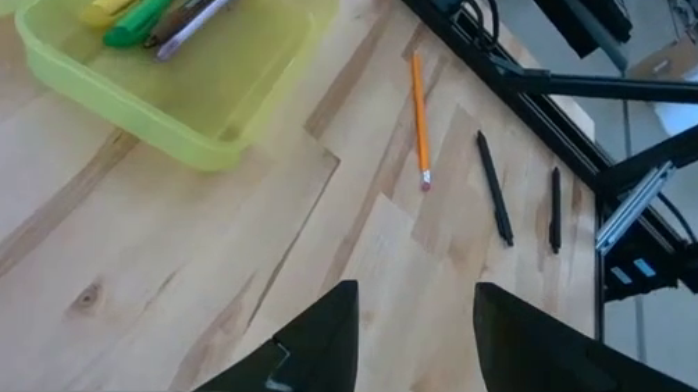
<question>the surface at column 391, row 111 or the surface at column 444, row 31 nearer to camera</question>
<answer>Looking at the surface at column 391, row 111 and the surface at column 444, row 31, the camera sits closer to the surface at column 391, row 111.</answer>
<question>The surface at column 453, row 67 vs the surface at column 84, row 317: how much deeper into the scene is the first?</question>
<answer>Seen from the camera, the surface at column 453, row 67 lies further off than the surface at column 84, row 317 by about 32.9 cm.</answer>
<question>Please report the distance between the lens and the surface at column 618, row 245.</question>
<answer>The estimated depth of the surface at column 618, row 245 from the camera is 68.8 cm.</answer>
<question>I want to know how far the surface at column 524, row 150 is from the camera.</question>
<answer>The surface at column 524, row 150 is at a depth of 57.9 cm.</answer>
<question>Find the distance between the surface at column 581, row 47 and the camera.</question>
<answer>The camera sees the surface at column 581, row 47 at a depth of 83.4 cm.</answer>
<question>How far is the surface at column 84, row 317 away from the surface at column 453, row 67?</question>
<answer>The segment joining the surface at column 84, row 317 and the surface at column 453, row 67 has a length of 48.0 cm.</answer>
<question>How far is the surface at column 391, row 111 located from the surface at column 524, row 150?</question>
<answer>The actual distance between the surface at column 391, row 111 and the surface at column 524, row 150 is close to 22.6 cm.</answer>
